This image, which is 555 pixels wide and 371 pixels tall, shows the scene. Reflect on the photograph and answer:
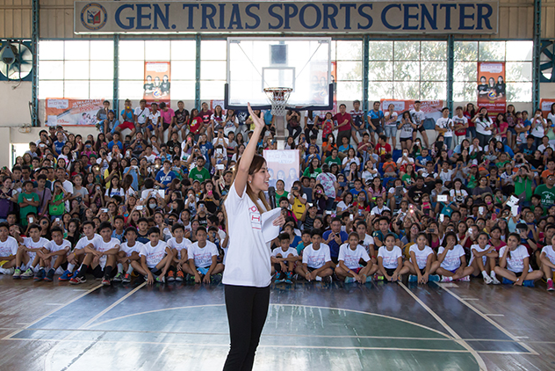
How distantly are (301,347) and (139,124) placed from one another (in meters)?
12.5

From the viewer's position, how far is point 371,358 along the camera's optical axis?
5263 millimetres

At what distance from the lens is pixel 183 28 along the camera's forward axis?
57.6 ft

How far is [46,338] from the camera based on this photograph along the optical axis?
5661 mm

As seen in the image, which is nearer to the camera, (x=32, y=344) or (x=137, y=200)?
(x=32, y=344)

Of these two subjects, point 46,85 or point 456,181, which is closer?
point 456,181

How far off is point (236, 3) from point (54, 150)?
7.63 meters

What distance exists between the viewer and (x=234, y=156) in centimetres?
1416

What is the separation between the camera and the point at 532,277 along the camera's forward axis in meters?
9.46

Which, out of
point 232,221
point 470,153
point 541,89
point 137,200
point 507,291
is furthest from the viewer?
point 541,89

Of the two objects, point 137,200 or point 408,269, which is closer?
point 408,269

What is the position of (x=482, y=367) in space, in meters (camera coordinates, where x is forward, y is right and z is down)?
(5.08, 1.97, 1.74)

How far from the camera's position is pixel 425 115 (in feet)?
58.4

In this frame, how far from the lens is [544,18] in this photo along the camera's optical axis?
713 inches

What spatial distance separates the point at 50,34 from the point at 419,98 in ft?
42.8

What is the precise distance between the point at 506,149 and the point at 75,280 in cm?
1201

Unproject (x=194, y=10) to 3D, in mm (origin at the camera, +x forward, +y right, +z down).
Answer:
(17518, -2806, -5889)

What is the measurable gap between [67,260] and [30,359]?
5.10m

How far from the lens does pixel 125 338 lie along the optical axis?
223 inches

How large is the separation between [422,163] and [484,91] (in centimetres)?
537

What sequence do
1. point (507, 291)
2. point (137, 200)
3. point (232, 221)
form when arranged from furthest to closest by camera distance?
1. point (137, 200)
2. point (507, 291)
3. point (232, 221)

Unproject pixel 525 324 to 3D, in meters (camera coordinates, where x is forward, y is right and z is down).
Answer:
(6.72, 3.14, 1.76)

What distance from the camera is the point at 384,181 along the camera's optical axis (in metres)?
13.6
